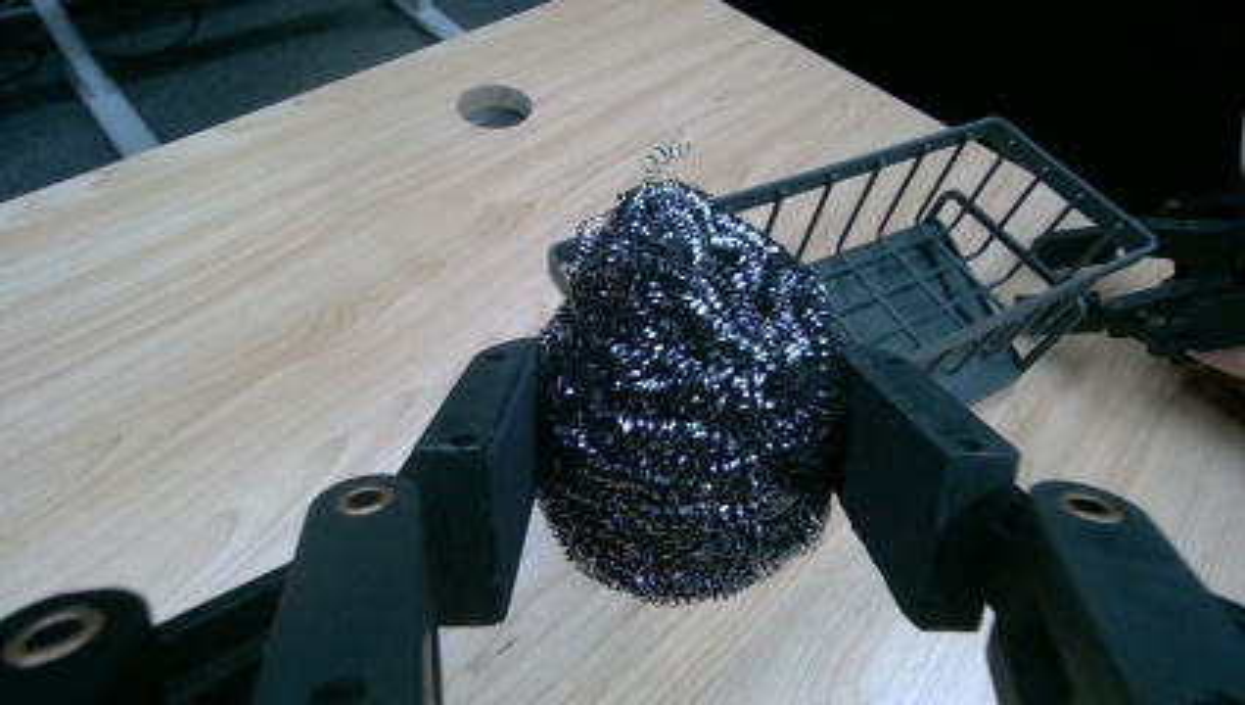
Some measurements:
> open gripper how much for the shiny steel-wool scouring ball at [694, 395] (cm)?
4.3 centimeters
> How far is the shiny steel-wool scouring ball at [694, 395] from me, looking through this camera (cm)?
8.5 centimeters
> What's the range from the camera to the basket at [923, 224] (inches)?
13.4 inches
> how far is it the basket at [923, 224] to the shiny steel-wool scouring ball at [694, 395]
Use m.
0.306 meters
